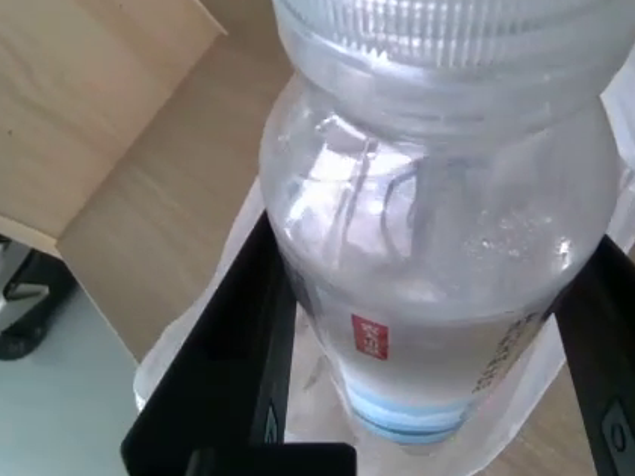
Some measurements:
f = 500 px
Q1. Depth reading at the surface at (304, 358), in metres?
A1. Looks like 0.357 metres.

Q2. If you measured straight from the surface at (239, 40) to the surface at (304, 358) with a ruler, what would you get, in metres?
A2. I'd say 0.412 metres.

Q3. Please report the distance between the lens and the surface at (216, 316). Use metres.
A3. It's roughly 0.090 metres from the lens.

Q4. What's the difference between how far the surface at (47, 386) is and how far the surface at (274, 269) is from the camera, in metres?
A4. Estimated 1.580 metres.

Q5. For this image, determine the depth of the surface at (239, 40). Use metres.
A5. It's 0.598 metres away.

